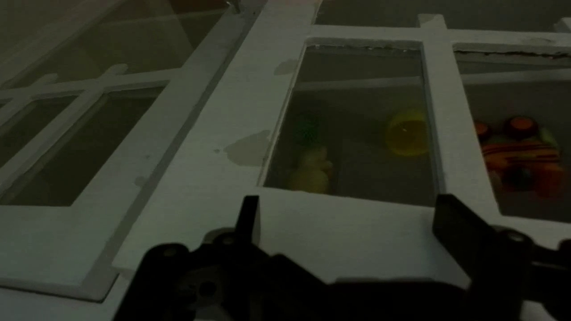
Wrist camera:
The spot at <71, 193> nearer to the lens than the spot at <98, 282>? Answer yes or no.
no
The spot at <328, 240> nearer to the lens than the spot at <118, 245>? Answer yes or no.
yes
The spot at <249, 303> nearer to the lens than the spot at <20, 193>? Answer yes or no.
yes
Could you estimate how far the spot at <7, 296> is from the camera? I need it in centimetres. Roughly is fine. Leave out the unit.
23
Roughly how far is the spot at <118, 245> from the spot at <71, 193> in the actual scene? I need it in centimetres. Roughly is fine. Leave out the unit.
10
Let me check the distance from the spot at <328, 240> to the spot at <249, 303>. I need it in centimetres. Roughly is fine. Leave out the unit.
7
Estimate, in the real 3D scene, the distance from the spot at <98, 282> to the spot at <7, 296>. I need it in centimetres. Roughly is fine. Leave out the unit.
7
